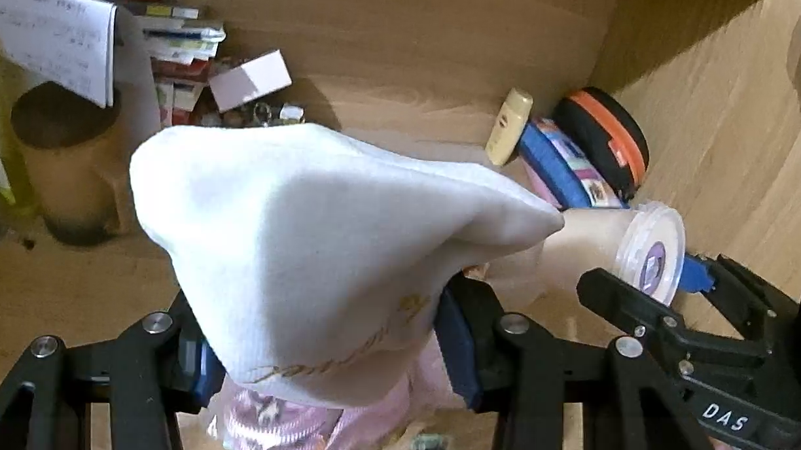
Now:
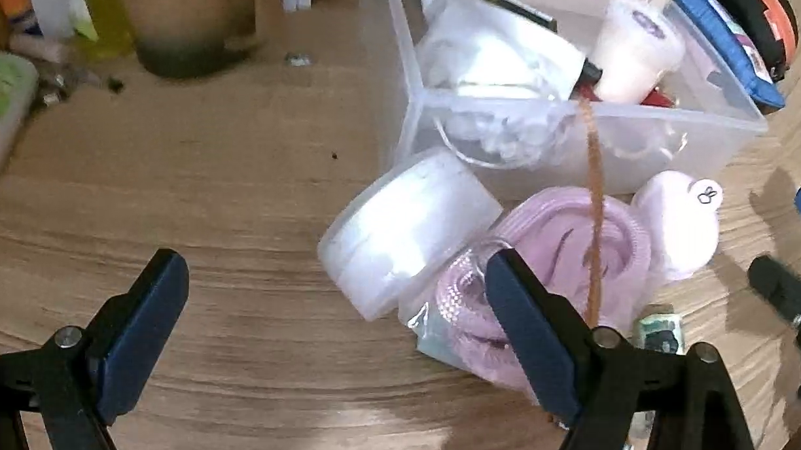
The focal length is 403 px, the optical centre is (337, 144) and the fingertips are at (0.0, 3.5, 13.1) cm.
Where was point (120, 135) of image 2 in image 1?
[34, 281]
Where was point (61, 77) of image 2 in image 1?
out of view
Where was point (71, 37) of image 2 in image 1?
out of view
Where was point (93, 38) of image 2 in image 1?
[11, 201]
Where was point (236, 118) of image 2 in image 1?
[113, 280]
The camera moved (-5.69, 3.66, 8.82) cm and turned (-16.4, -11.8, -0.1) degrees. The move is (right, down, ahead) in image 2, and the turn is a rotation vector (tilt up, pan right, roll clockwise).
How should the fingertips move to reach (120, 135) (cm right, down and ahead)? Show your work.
Match in image 1: (34, 281)
Lens distortion: too large to triangulate
Estimated depth ≈ 20.6 cm
Right of the camera ≈ -12.3 cm
Down from the camera ≈ -0.6 cm
Offset = (right, down, depth) − fingertips = (-12.3, -0.6, 20.6) − (0.0, 3.5, 13.1) = (-12.3, -4.1, 7.5) cm
Between the fingers? no
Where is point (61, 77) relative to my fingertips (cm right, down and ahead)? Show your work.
Match in image 1: out of view, so can't triangulate
Estimated depth ≈ 22.0 cm
Right of the camera ≈ -18.3 cm
Down from the camera ≈ -4.5 cm
Offset = (right, down, depth) − fingertips = (-18.3, -4.5, 22.0) − (0.0, 3.5, 13.1) = (-18.3, -8.0, 8.9) cm
Between the fingers? no
